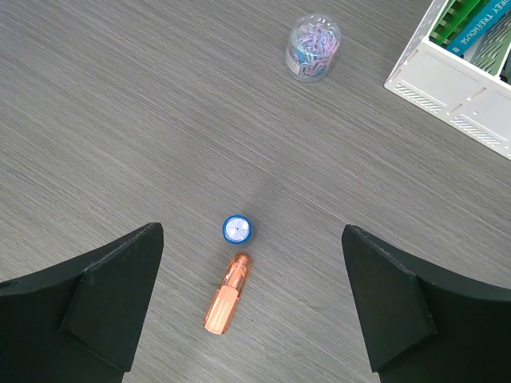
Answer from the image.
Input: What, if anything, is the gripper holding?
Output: Nothing.
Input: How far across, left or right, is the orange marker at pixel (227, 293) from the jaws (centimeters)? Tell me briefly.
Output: It's 2.8 centimeters to the left.
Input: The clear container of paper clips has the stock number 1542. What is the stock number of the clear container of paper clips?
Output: The stock number of the clear container of paper clips is 1542.
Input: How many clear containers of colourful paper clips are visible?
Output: One.
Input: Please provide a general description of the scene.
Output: A grey, wood-grained surface is seen from above, with two dark gripper fingers at the lower left and lower right. Between the fingers are a stubby orange object and a small round item with a blue rim and a white centre. Towards the top are a clear container of colourful paper clips and, in the right corner, part of a white container holding green and blue items.
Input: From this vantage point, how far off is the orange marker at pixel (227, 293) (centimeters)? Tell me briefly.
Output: Around 32.7 centimeters.
